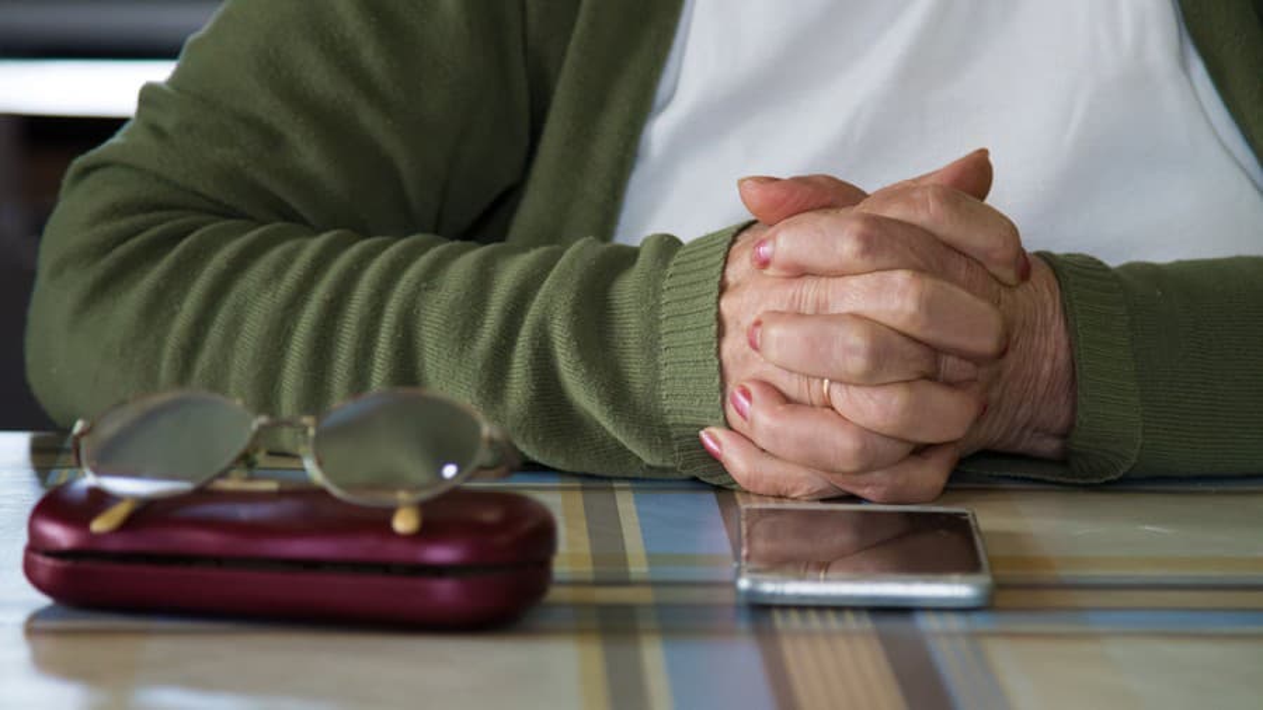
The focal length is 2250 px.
[request] camera-to-spot at pixel (688,7) minus camera-to-eyeglass lens located at (164,444)? (in cm) Roughly is fine. Digits only.
[reply] 37
[request] Checking: how far is the eyeglasses located at (330,451) from my camera right now? (in cm) Roughly is fine. Digits only.
[reply] 65
[request] Which one is closer up, the sweater cuff located at (692,351) or the dark red eyeglass case located at (296,557)?
[reply] dark red eyeglass case
[request] Camera-to-smartphone located at (860,557) range? (in cm) Roughly is fine. Digits only.
[reply] 69
[request] distance camera the spot at pixel (1208,566)
(in cm) Roughly is fine. Digits only.
[reply] 72
[request] What's the range from the camera to the spot at pixel (813,474)? (in cm) Roughly is fine. Digits only.
[reply] 80
[request] I need to know if the spot at pixel (626,390) is closer than 33 cm to the camera. True or false?
[reply] false
